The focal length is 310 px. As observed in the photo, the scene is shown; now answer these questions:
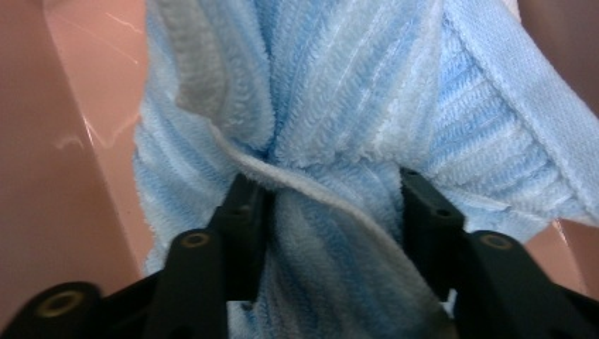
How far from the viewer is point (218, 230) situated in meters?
0.070

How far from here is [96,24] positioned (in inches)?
5.30

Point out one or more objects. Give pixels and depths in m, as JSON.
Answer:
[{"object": "towel", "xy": [339, 106], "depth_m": 0.087}, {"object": "pink bin wall", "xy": [55, 175], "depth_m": 0.114}]

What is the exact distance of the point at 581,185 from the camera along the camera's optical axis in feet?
0.281

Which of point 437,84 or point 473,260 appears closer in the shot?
point 473,260

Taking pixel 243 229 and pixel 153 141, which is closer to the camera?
pixel 243 229

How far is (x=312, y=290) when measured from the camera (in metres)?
0.080

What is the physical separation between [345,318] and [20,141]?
0.121 m

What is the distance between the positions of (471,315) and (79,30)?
177mm

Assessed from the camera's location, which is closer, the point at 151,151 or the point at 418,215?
the point at 418,215

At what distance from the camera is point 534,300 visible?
2.03 inches

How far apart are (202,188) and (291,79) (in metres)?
0.044

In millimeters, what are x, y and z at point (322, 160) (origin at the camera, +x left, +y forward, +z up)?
(-7, 89, 2)

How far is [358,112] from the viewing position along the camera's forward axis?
8.7 centimetres

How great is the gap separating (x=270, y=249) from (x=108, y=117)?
102 mm

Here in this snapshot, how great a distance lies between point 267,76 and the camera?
0.086 meters

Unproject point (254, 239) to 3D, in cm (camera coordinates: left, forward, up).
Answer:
(1.0, 7.2, -1.7)

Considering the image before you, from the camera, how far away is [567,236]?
126mm
